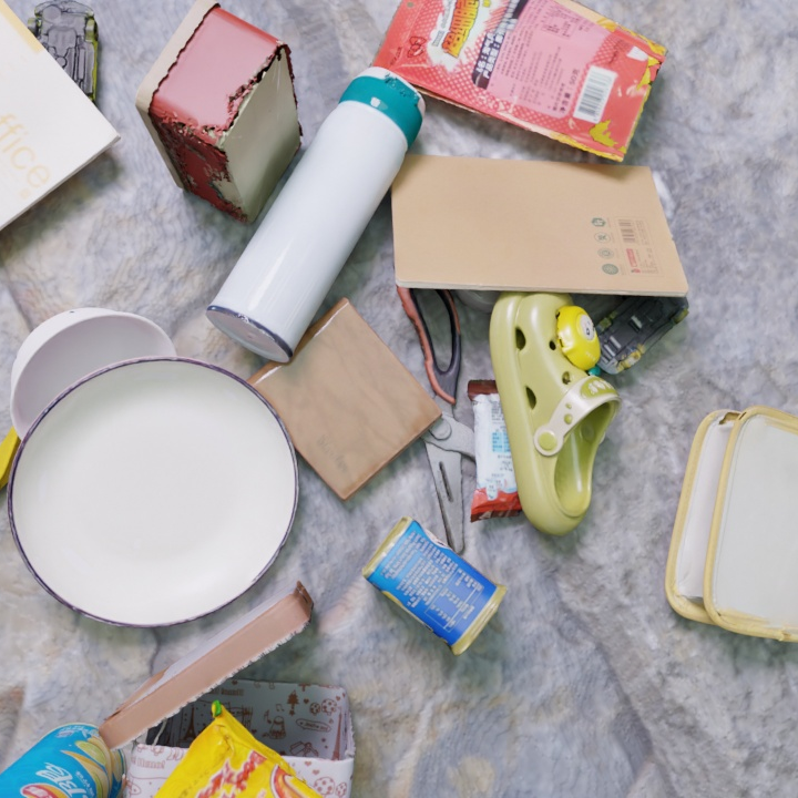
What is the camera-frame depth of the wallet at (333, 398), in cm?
74.0
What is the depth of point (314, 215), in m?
0.694
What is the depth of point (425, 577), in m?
0.679
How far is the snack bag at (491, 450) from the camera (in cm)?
74.7
